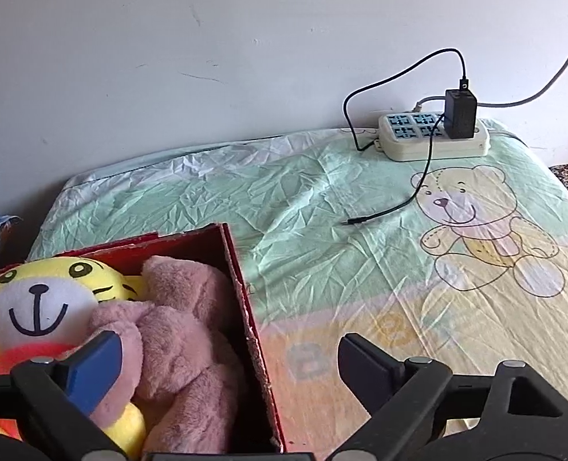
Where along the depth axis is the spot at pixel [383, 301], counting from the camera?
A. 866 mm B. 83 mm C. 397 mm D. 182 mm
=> C
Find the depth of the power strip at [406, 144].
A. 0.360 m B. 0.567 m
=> B
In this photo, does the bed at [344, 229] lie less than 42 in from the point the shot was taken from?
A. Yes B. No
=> A
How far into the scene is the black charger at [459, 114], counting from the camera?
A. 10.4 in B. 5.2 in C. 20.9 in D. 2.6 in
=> C
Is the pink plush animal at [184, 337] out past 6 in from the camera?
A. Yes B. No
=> A
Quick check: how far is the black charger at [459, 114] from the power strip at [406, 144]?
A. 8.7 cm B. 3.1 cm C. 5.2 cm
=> A
